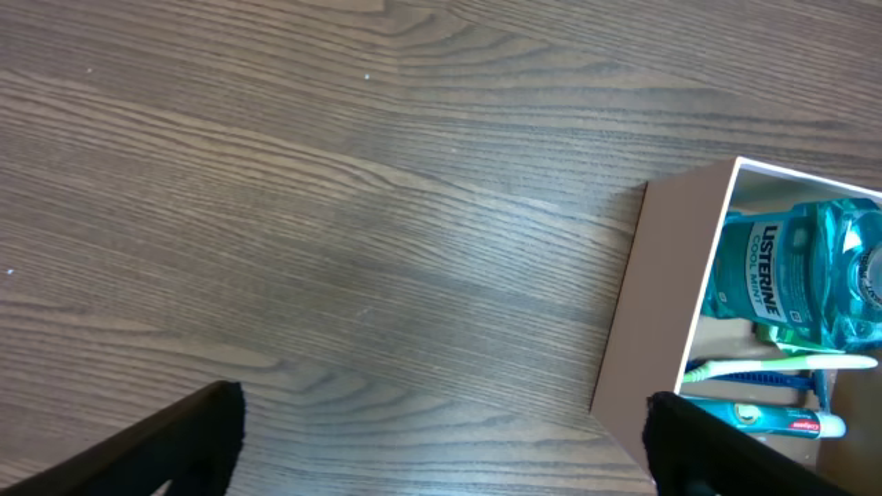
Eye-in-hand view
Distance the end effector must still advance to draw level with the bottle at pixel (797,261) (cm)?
13.3 centimetres
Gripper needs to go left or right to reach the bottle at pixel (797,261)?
right
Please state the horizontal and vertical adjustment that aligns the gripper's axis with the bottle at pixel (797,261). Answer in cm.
18.5 centimetres right; 3.5 centimetres down
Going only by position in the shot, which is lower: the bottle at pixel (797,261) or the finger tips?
the finger tips
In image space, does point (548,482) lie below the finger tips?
yes
